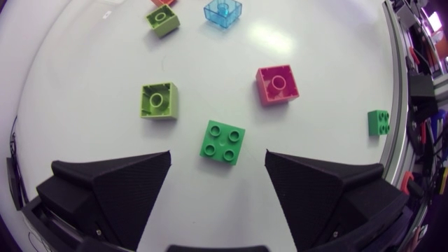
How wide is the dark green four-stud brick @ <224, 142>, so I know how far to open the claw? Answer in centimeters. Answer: 3.1 centimeters.
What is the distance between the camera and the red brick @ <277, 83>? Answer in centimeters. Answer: 13.7 centimeters.
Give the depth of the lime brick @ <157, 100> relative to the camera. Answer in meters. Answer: 0.144 meters.
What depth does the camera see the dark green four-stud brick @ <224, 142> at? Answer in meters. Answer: 0.129 meters.
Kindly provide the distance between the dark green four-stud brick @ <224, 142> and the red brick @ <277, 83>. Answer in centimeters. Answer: 7.2 centimeters.
